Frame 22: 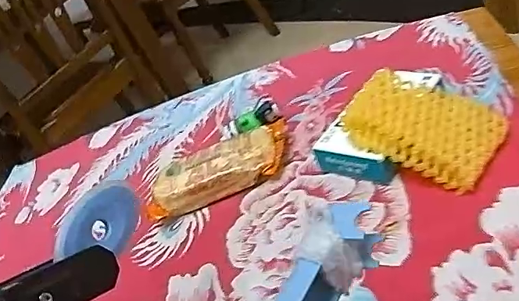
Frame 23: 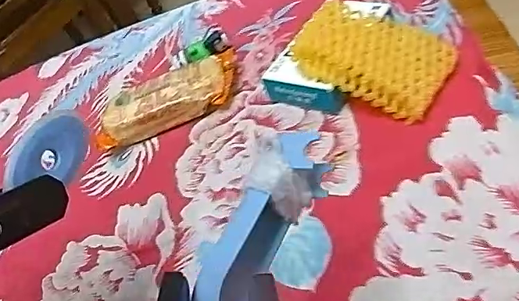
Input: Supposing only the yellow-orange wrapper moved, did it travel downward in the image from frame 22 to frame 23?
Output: no
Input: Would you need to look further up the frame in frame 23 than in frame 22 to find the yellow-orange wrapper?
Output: yes
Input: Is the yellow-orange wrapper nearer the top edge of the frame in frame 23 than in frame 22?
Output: yes
